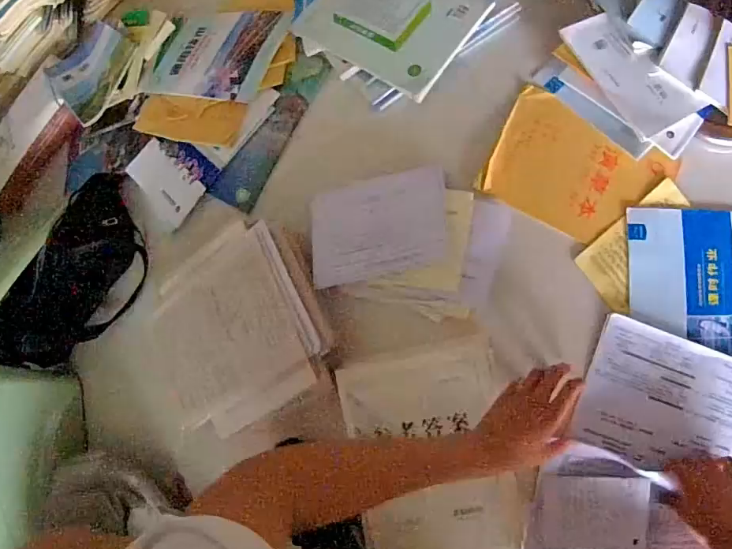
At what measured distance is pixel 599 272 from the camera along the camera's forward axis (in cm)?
59.2

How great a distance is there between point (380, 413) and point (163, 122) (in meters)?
0.67

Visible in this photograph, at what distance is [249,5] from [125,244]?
52.2 centimetres

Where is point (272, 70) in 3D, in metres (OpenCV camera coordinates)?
(-0.170, -0.358, 0.793)

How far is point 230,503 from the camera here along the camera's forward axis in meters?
0.66

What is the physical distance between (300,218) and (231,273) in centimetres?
13.2

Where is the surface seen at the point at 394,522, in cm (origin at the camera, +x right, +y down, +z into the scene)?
(3.4, 34.7, 61.5)

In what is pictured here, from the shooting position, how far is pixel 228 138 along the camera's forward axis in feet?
2.63

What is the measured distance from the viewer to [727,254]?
54.0 centimetres

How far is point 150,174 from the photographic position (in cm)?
84.0

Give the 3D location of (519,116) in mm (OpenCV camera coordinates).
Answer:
(221, -234, 657)

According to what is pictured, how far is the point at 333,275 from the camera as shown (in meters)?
0.68

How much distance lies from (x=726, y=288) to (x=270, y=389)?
65.7 centimetres

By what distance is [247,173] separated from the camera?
0.78 meters

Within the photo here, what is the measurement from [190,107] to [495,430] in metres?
0.76

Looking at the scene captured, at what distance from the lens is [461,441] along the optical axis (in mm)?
608

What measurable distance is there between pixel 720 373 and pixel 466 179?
454mm

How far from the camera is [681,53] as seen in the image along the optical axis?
547mm
